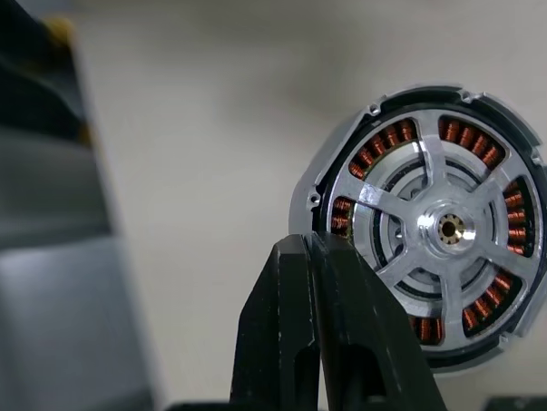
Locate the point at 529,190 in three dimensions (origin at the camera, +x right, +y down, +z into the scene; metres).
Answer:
(0.083, -0.005, 0.115)

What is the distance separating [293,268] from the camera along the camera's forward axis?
0.248ft

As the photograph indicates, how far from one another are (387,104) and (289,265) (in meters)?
0.067

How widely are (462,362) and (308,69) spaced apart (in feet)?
0.402

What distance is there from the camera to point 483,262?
11.3 cm

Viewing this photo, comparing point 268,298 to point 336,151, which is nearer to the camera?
point 268,298

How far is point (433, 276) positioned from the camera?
0.112 metres

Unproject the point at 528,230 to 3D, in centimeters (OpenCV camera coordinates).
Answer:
(8.3, 0.8, 11.5)

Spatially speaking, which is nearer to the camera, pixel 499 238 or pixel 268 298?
pixel 268 298

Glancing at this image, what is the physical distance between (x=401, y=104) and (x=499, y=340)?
80mm

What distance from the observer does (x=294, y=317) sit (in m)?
0.065

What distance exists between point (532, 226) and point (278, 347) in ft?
0.331

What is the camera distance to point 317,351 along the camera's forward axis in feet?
0.202

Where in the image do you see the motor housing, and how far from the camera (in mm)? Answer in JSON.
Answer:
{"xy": [430, 230], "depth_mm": 108}

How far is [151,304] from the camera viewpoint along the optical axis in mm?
141

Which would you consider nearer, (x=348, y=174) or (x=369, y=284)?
(x=369, y=284)

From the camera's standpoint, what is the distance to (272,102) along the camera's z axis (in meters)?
0.150

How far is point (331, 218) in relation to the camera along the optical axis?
0.110 meters
